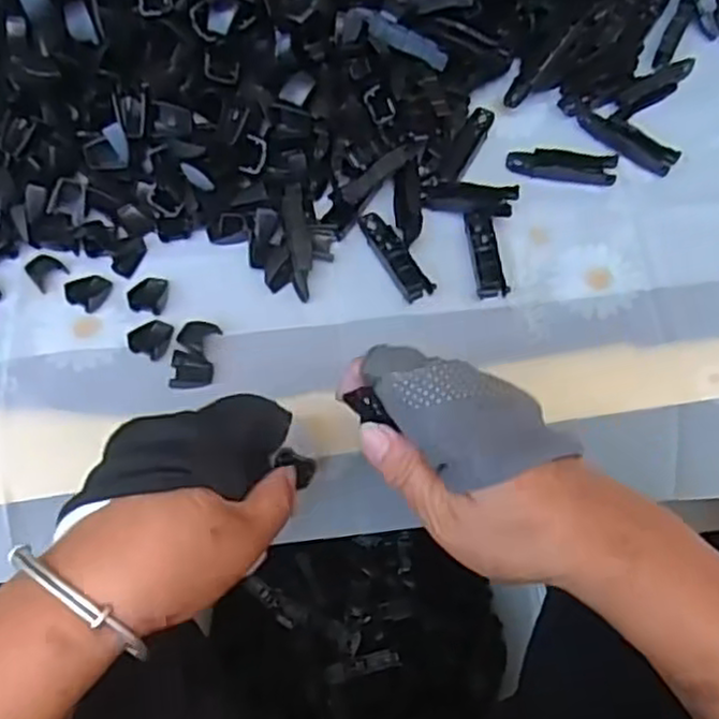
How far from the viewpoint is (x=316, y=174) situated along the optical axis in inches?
18.32

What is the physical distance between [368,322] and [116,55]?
203 millimetres

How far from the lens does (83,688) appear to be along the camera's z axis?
0.264 meters

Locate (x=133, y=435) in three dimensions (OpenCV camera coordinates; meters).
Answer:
(-0.092, 0.032, 0.309)

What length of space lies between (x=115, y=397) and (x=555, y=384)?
23.9cm

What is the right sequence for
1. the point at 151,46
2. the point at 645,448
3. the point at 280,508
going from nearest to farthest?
1. the point at 280,508
2. the point at 645,448
3. the point at 151,46

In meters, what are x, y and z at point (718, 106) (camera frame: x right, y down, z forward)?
(0.228, -0.158, 0.492)

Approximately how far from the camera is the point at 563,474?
30.1cm

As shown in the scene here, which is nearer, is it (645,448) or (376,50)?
(645,448)

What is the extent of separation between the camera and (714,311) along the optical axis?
42.6cm

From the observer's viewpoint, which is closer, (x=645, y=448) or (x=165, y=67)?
(x=645, y=448)

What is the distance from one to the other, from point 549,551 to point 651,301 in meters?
0.200

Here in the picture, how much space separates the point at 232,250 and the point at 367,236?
0.079 m

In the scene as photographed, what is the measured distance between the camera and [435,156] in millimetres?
469

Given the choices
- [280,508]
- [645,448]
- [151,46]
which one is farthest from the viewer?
[151,46]

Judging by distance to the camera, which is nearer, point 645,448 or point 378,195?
point 645,448

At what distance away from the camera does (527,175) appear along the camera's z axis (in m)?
0.467

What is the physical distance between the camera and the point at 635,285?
0.433m

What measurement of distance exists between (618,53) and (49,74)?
346mm

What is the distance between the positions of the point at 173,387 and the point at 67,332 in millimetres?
71

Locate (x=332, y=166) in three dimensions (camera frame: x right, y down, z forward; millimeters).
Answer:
(-15, -109, 454)

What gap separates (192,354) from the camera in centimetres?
42.4

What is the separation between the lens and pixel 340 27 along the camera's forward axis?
1.531 feet
